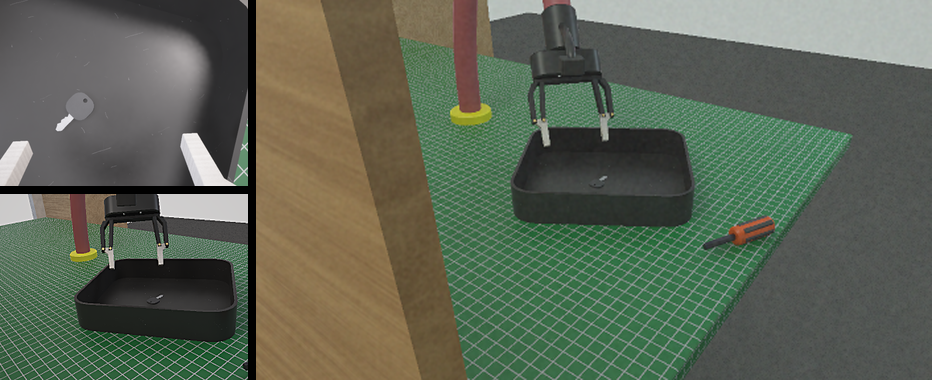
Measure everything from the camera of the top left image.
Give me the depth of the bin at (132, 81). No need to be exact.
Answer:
8 in
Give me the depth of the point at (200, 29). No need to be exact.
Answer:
8 in
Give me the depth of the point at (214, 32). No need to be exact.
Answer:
8 in
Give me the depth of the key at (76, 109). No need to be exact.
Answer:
7 in
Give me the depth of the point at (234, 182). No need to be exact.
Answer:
7 in
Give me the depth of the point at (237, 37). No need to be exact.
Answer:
7 in
